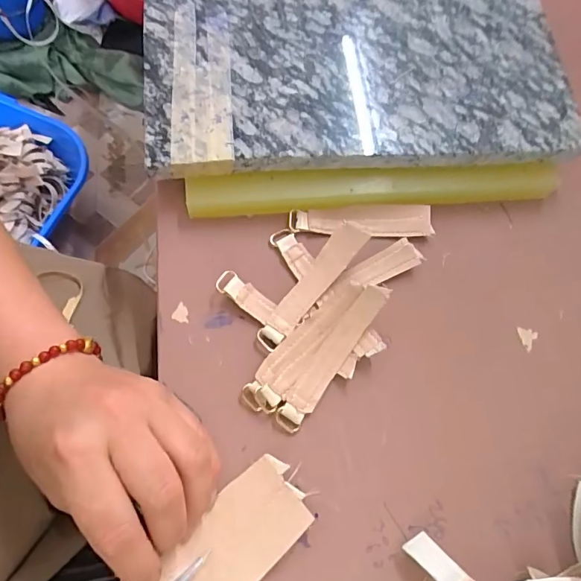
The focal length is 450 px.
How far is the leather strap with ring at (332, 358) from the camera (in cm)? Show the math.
Endpoints: (377, 286), (283, 427)
Actual size ≈ 9.9 cm
Size in pixels = √((377 - 283)² + (427 - 286)²) = 169 px
Depth = focal length · actual size / size in pixels = 450 · 9.9 / 169 = 26.4 cm
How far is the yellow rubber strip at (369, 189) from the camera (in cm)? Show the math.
Endpoints: (186, 198), (557, 177)
Actual size ≈ 25.1 cm
Size in pixels = √((557 - 186)² + (198 - 177)²) = 372 px
Depth = focal length · actual size / size in pixels = 450 · 25.1 / 372 = 30.4 cm
